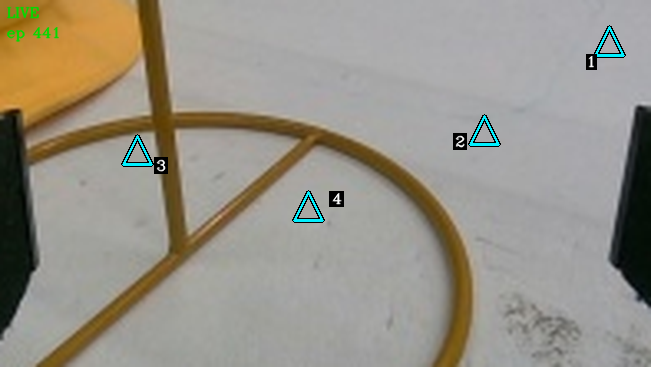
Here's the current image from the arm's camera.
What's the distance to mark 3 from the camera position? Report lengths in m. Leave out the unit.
0.250
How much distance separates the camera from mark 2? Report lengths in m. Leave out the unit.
0.265
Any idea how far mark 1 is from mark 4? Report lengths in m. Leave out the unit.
0.186
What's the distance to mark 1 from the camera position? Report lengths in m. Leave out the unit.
0.333
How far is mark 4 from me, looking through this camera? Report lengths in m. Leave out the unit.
0.224
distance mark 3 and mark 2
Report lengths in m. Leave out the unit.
0.124
